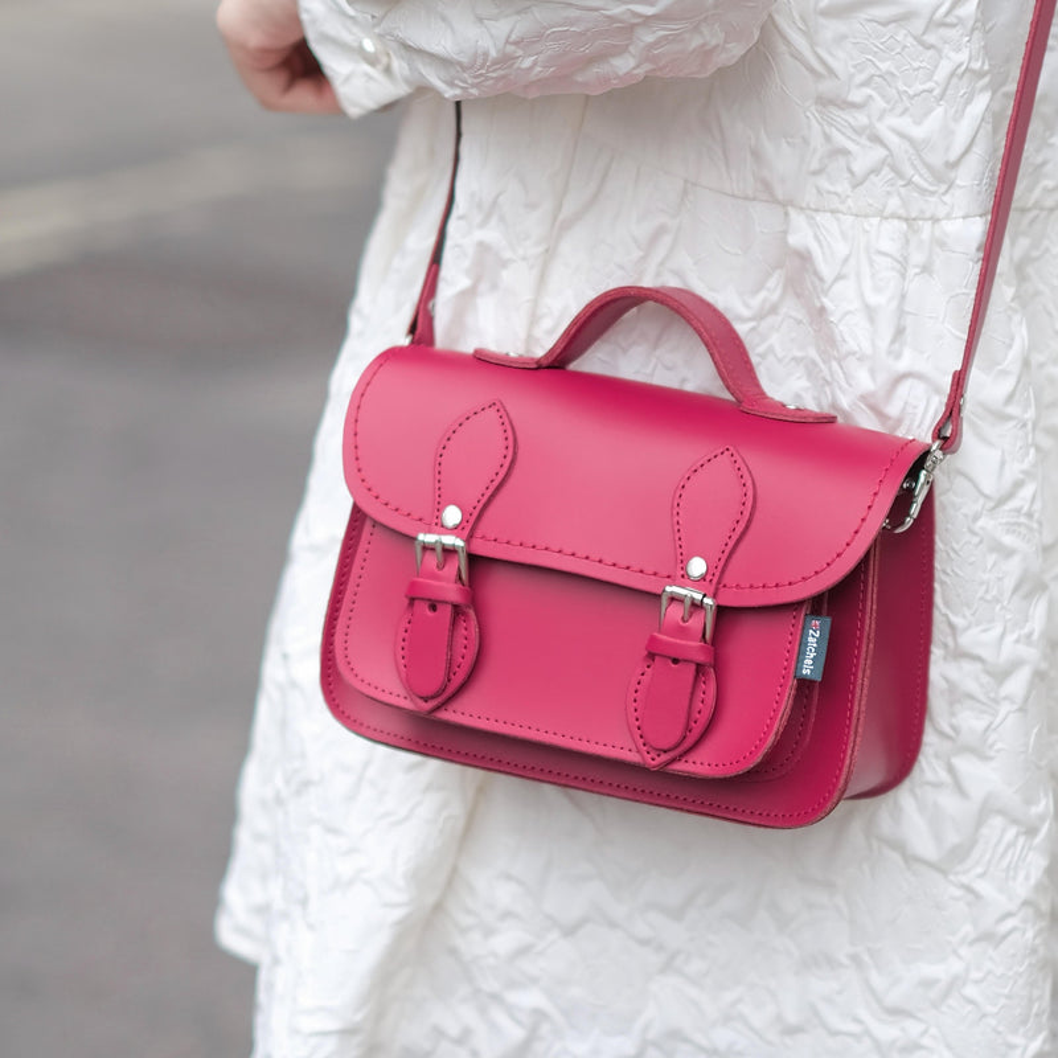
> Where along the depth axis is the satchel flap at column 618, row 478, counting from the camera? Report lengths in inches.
40 inches
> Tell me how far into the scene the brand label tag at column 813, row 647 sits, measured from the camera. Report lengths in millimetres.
974 millimetres
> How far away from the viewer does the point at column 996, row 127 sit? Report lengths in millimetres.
996 millimetres
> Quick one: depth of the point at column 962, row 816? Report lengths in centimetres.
102 centimetres
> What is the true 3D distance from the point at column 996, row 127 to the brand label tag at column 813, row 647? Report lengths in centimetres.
23 centimetres
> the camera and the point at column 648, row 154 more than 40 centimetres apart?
yes
